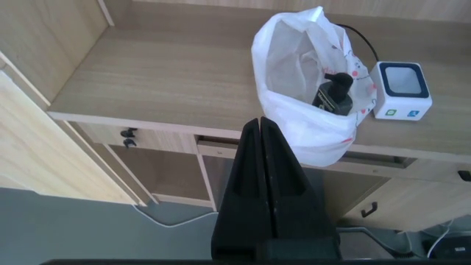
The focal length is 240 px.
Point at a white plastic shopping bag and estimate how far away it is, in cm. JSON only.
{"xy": [295, 126], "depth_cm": 42.1}
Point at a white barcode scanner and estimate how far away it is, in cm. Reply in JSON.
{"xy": [402, 90], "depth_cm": 48.7}
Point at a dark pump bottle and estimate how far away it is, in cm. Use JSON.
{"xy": [335, 92], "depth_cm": 41.1}
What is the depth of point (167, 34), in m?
0.678
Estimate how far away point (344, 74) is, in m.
0.401
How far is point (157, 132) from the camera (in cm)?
55.5
